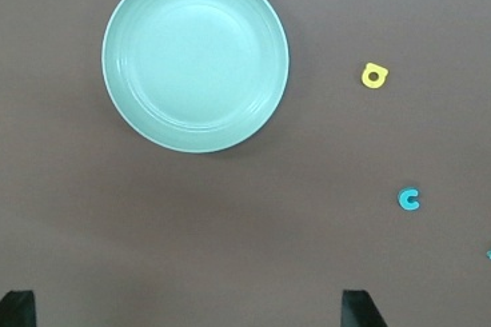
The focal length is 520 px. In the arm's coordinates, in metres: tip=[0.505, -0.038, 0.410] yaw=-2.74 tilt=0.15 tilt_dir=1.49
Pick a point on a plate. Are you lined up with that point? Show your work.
Plate: at (196, 54)
Where the gripper would land: (240, 78)
Offset right in the image ≈ -0.046 m
Offset up in the image ≈ 0.027 m
Image right, in the arm's axes = (cos(yaw), sin(yaw)) = (cos(-2.74), sin(-2.74)) = (-0.920, -0.391)
Image up, in the arm's axes = (-sin(yaw), cos(yaw)) = (0.391, -0.920)
Move = offset right × image right + offset up × image up = -0.046 × (-0.920, -0.391) + 0.027 × (0.391, -0.920) = (0.053, -0.007) m
Target = tip + move = (0.505, -0.038) + (0.053, -0.007) = (0.558, -0.045) m
Length of the move = √(0.053² + (-0.007)²) = 0.053 m
Lined up (within 0.02 m)? 0.053 ≥ 0.02, so no
